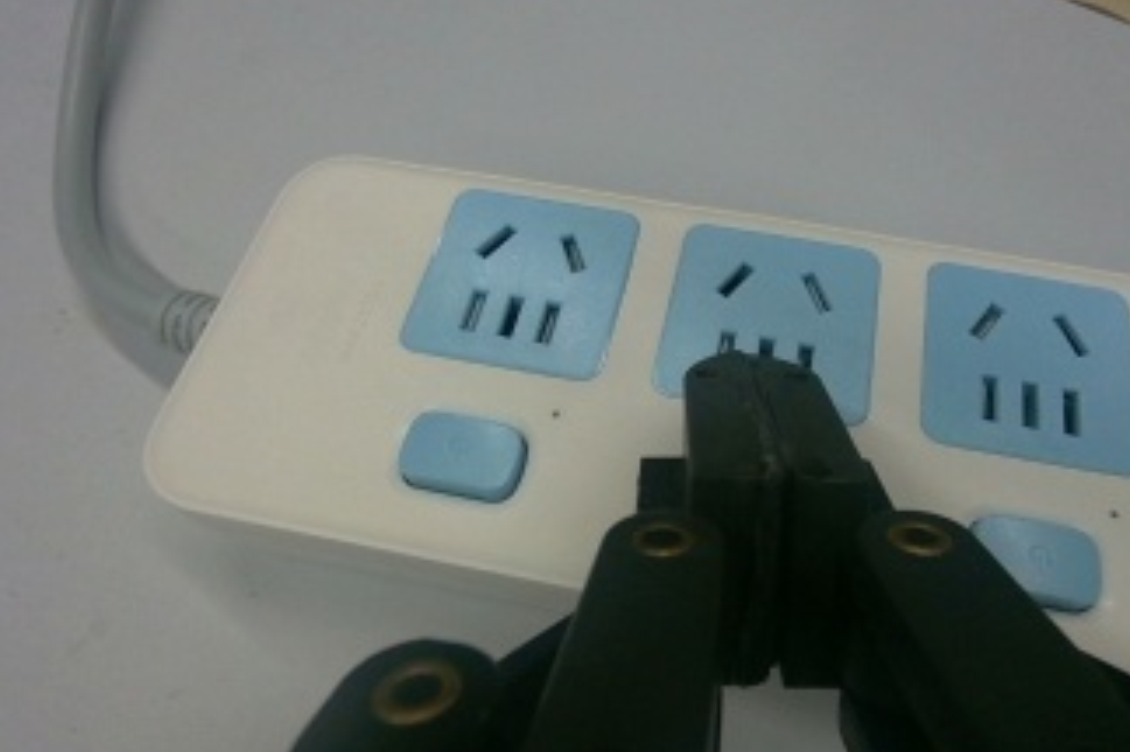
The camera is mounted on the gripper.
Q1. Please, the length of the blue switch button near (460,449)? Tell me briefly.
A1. Best guess, 0.7 inches.

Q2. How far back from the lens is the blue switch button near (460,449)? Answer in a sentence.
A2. It's roughly 4.4 inches from the lens.

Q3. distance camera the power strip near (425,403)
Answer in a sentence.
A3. The depth is 4.6 inches.

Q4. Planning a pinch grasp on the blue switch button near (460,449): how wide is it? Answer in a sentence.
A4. It's about 0.5 inches across.

